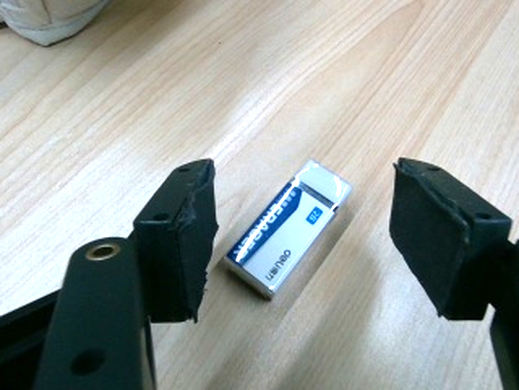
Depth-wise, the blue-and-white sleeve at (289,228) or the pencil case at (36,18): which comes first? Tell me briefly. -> The blue-and-white sleeve, I think.
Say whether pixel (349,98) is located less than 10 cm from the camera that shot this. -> No
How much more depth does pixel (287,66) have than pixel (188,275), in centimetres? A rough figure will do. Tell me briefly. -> Approximately 7 cm.
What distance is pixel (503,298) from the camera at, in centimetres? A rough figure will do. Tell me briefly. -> Somewhere near 7 cm.
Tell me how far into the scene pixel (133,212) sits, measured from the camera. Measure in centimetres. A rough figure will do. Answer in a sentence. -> Its depth is about 12 cm.
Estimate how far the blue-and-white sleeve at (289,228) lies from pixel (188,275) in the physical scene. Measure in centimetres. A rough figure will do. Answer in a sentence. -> That's roughly 4 cm.
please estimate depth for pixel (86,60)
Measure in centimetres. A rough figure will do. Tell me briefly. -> 15 cm from the camera.
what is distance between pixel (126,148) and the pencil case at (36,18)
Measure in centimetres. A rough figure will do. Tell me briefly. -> About 6 cm apart.
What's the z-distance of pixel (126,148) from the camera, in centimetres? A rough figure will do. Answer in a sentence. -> I'd estimate 13 cm.
